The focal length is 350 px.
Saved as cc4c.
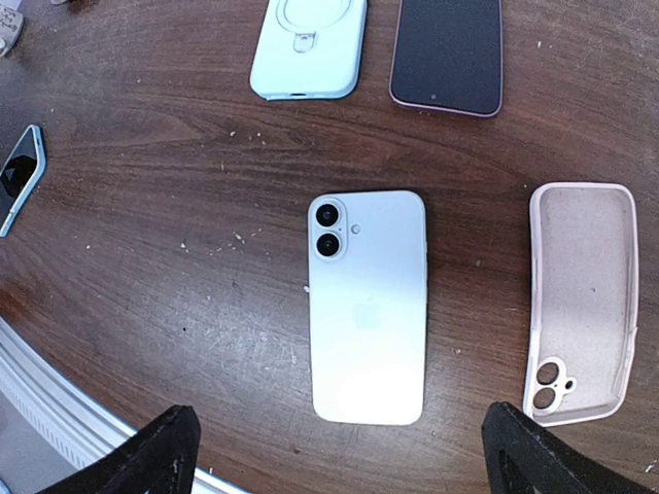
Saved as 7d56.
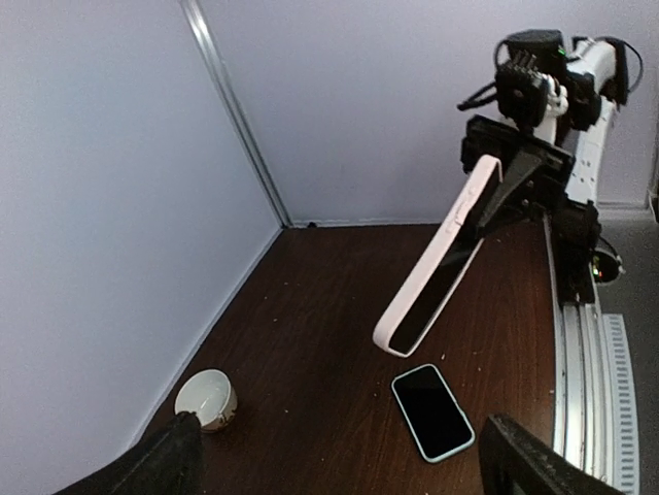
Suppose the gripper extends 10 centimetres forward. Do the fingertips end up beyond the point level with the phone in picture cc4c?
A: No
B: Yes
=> A
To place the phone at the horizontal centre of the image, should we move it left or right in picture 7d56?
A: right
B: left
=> B
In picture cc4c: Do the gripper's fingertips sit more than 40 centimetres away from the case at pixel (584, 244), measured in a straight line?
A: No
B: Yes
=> A
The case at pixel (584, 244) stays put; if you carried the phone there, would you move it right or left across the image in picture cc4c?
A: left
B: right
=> B
